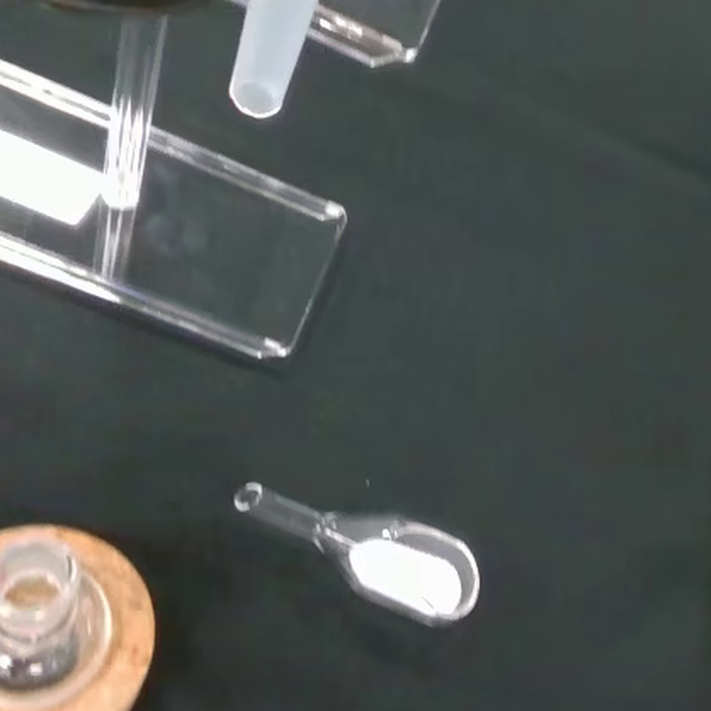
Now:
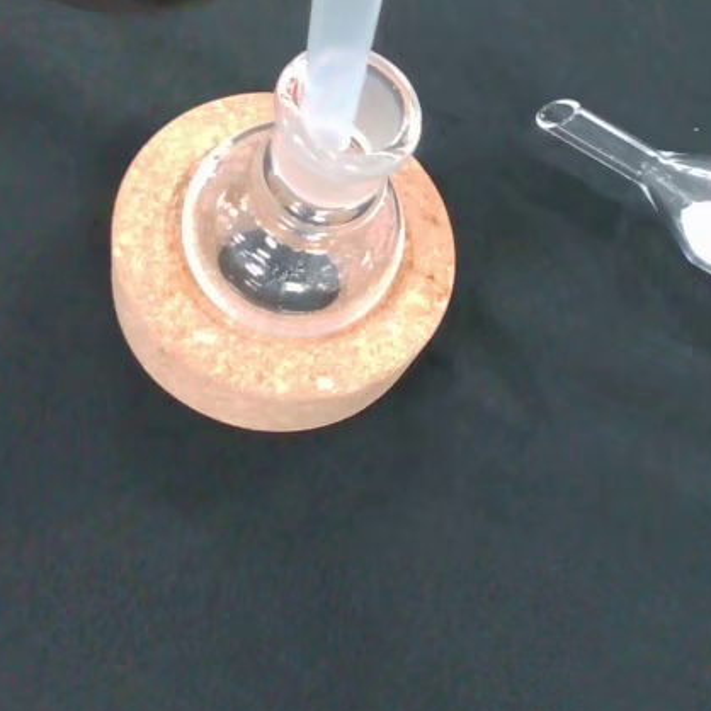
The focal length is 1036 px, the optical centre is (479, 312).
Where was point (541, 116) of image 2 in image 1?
[238, 498]
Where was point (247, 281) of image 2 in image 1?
[0, 672]
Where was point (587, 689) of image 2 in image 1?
out of view
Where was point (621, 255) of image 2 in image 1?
[304, 591]
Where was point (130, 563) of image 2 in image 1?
out of view
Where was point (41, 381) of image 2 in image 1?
out of view
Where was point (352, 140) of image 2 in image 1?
[44, 599]
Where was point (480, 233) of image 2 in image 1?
[193, 592]
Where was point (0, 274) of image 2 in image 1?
out of view
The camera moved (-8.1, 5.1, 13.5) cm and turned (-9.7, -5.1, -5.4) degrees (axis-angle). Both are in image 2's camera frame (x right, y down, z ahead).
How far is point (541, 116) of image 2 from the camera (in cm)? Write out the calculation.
Same point in image 1: (238, 498)
Lens distortion: small
With the camera's turn undone = (238, 498) rotated by (9.7, 5.1, 5.4) degrees = (328, 301)
Disparity in x = 328 − 541 = -213 px
Pixels from centre = 328 − 479 = -151 px
Depth = (focal length × move right − pixels from centre × move ahead) ÷ disparity = (1036 × (-8.1) − (-151) × 13.5) ÷ (-213) = (-8391.6 − (-2038.5)) ÷ (-213) = -6353.1 ÷ (-213) = 29.8 cm
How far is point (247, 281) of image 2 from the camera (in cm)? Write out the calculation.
Same point in image 1: (0, 672)
Lens distortion: small
With the camera's turn undone = (0, 672) rotated by (9.7, 5.1, 5.4) degrees = (102, 437)
Disparity in y = 437 − 281 = 156 px
Pixels from centre = 437 − 312 = 125 px
Depth = (focal length × move down − pixels from centre × move ahead) ÷ disparity = (1036 × 5.1 − 125 × 13.5) ÷ 156 = (5283.6 − 1687.5) ÷ 156 = 3596.1 ÷ 156 = 23.1 cm
